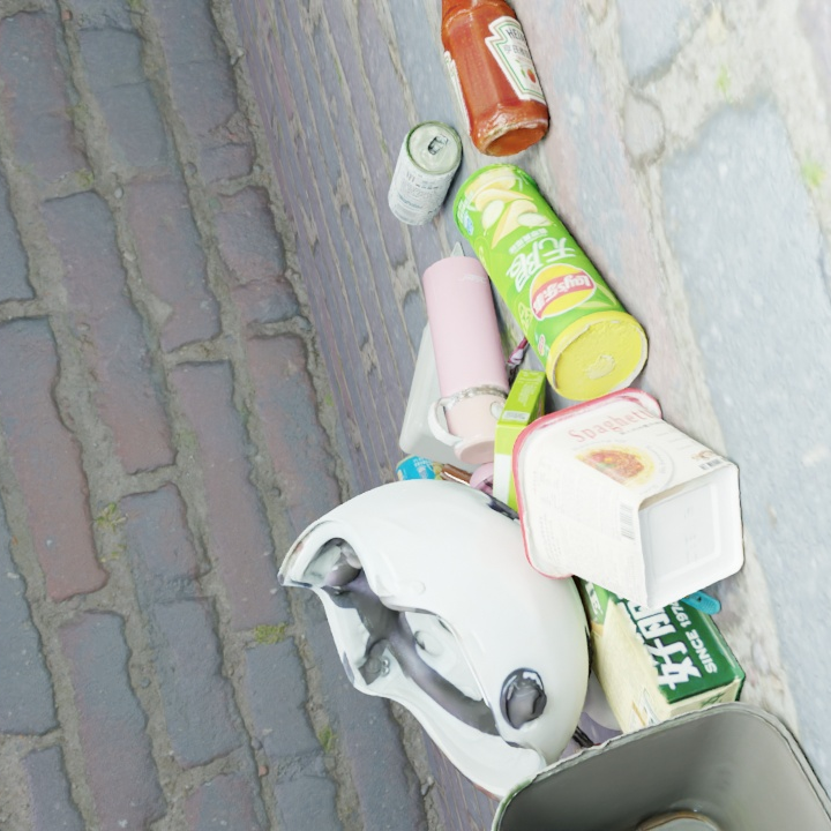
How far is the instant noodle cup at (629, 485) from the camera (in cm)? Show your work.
Opposite edges: (516, 498), (740, 498)
True size parallel to the image plane ≈ 14.1 cm
Size in pixels = 740 − 516 = 224 px
Focal length ≈ 1060 px
Depth = focal length × true size / size in pixels = 1060 × 14.1 / 224 = 66.7 cm
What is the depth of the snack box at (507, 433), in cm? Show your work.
Opposite edges: (534, 370), (497, 499)
True size parallel to the image plane ≈ 11.3 cm
Size in pixels = √((534 − 497)² + (499 − 370)²) = 134 px
Depth = focal length × true size / size in pixels = 1060 × 11.3 / 134 = 89.4 cm
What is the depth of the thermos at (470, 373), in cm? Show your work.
Opposite edges: (460, 255), (474, 466)
True size parallel to the image plane ≈ 19.9 cm
Size in pixels = √((474 − 460)² + (466 − 255)²) = 211 px
Depth = focal length × true size / size in pixels = 1060 × 19.9 / 211 = 100.0 cm
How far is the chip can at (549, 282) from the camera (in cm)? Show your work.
Opposite edges: (485, 165), (618, 391)
True size parallel to the image plane ≈ 19.2 cm
Size in pixels = √((618 − 485)² + (391 − 165)²) = 262 px
Depth = focal length × true size / size in pixels = 1060 × 19.2 / 262 = 77.7 cm
